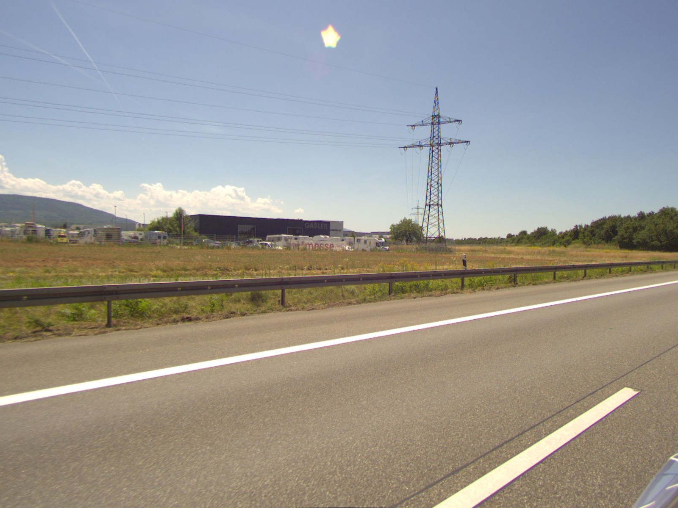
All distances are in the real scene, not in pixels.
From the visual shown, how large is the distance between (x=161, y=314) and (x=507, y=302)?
28.7ft

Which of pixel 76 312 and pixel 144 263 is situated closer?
pixel 76 312

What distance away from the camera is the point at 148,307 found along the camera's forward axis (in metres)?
10.7

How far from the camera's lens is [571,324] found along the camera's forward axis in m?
8.16

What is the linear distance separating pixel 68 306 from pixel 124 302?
3.95 feet

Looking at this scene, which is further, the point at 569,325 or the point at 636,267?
the point at 636,267

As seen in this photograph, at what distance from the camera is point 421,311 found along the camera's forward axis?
32.8 feet

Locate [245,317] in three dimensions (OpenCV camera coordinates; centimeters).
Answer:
(-199, 130, 901)

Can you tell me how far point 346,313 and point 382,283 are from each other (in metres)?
6.36

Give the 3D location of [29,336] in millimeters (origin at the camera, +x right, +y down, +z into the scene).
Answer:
(-5081, 1308, 7014)

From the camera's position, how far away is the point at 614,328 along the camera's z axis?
25.5ft

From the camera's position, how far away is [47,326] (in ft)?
25.9

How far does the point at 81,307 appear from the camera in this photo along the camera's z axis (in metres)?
10.4

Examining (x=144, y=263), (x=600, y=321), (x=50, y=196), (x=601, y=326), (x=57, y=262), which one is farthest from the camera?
(x=144, y=263)

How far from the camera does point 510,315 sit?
30.8 feet

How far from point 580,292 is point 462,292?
13.2 feet

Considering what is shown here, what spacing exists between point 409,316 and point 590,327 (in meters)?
3.46

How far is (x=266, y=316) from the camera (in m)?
9.17

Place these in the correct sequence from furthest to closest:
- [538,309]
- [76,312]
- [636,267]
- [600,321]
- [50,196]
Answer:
1. [636,267]
2. [538,309]
3. [76,312]
4. [600,321]
5. [50,196]

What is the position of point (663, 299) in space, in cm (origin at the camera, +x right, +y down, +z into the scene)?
(959, 129, 1227)

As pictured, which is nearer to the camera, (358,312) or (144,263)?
(358,312)

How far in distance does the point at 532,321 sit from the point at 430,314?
212 cm

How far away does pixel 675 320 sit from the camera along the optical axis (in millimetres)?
8612
